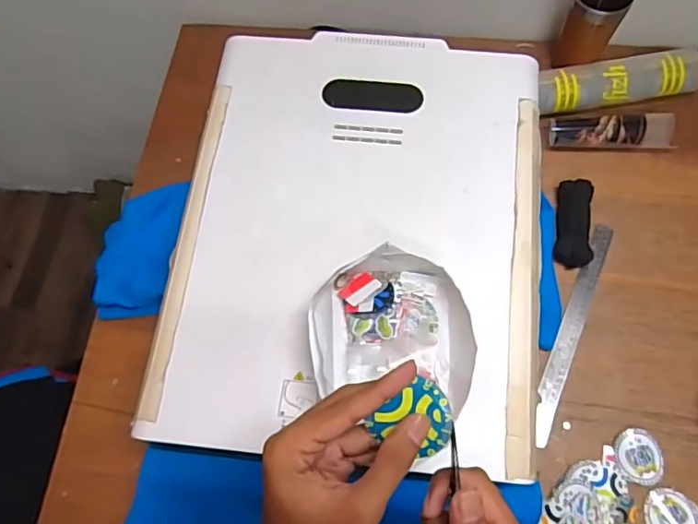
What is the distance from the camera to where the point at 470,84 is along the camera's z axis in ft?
2.136

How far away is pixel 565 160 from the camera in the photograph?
81.7 centimetres

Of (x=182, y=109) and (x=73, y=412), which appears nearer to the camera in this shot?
(x=73, y=412)

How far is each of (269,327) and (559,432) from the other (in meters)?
0.390

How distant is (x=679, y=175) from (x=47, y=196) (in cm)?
180.7

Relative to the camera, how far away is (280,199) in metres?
0.626

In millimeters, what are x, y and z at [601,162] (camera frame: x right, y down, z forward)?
(380, -149, 794)

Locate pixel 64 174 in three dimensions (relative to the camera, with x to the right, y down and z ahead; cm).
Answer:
(-91.2, -28.0, 175.6)

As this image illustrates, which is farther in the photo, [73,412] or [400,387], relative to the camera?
[73,412]

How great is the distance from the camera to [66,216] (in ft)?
5.755

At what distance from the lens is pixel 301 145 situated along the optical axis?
0.648 m

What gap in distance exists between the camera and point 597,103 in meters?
0.805

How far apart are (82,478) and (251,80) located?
0.543m

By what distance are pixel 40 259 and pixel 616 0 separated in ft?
5.519

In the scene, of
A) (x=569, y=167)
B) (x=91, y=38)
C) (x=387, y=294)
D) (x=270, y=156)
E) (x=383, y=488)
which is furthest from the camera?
(x=91, y=38)

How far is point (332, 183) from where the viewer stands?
63.2 cm

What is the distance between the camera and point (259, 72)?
0.685 metres

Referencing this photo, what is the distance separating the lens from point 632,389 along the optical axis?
68.1 centimetres

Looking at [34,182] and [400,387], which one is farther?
[34,182]

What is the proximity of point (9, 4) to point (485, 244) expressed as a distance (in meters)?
1.730

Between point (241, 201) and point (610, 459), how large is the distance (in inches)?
21.64

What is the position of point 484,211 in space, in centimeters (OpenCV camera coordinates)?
(15.4, -5.7, 60.2)

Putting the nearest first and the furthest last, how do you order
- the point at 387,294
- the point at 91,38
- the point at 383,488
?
the point at 383,488 → the point at 387,294 → the point at 91,38
